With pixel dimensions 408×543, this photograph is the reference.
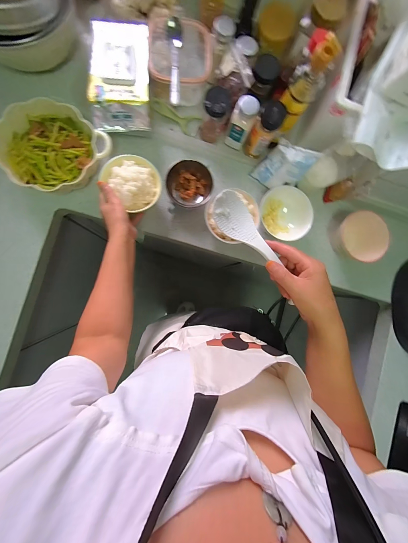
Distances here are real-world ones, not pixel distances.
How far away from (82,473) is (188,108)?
0.69 meters

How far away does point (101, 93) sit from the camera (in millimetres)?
448

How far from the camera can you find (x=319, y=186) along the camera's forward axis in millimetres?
567

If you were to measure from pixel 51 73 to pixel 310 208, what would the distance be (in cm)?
69.3

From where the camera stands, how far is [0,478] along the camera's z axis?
0.436 feet

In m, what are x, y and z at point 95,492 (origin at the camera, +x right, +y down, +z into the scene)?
(-0.068, 0.138, 0.143)

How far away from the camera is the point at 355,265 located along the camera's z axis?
0.62m

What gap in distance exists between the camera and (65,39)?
0.52 meters

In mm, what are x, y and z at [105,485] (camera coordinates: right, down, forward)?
(-63, 137, 147)

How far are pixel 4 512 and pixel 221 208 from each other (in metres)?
0.33

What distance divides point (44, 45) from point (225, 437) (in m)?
0.81

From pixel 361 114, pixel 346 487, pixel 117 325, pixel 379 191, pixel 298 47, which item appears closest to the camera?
pixel 346 487

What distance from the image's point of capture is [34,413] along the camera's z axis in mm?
169

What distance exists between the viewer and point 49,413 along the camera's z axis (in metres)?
0.17

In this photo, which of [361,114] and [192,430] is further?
[361,114]

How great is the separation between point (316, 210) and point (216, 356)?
50.2 centimetres

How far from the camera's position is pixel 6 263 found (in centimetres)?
56.0

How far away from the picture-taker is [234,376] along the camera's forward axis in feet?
0.81

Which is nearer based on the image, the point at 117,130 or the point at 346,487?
the point at 346,487

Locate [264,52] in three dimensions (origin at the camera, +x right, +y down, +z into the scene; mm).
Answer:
(132, -479, 501)

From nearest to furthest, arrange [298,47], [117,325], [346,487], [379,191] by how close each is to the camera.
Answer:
[346,487] → [117,325] → [298,47] → [379,191]

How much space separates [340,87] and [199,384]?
0.60m
